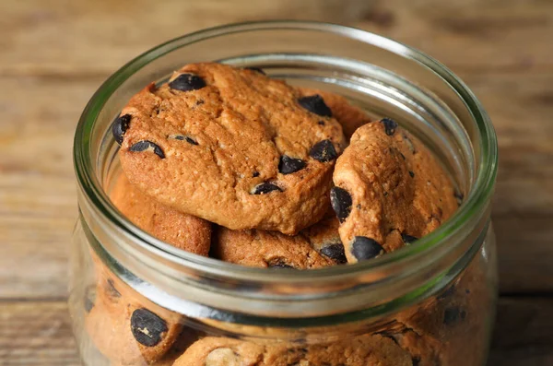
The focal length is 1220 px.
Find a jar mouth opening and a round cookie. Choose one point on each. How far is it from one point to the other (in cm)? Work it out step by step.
Jar mouth opening: pixel (262, 275), depth ≈ 26.2 cm
Round cookie: pixel (231, 148), depth ≈ 29.7 cm
Gap across the image ≈ 2.9 cm
Depth gap = 29.7 - 26.2 = 3.5 cm
Distance = √(gap across the image² + depth gap²) = √(2.9² + 3.5²) = 4.5 cm
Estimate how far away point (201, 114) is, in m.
0.304
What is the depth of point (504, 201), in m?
0.412
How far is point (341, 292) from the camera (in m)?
0.269
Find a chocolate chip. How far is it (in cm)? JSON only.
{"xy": [187, 82], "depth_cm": 31.3}
